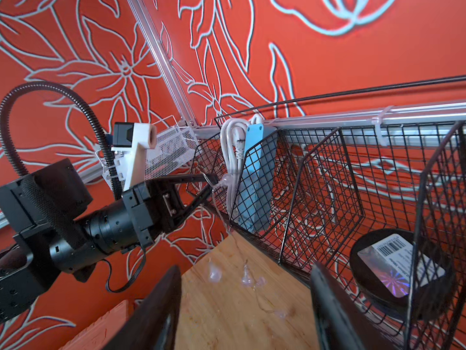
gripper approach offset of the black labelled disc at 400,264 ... 0.077 metres.
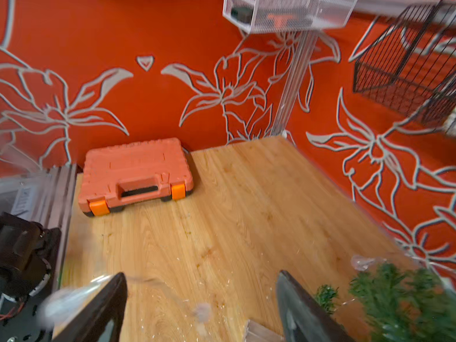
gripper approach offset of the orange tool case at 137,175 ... 0.375 metres.
